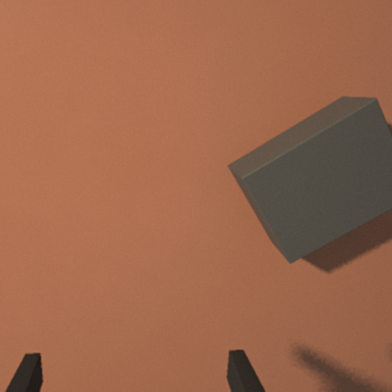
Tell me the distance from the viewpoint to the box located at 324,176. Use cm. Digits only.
20.5
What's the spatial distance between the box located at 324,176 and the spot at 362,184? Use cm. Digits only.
2.2
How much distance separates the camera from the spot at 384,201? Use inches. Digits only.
8.4
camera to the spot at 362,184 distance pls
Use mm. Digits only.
209
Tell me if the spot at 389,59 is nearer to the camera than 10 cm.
No
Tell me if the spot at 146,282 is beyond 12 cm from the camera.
Yes
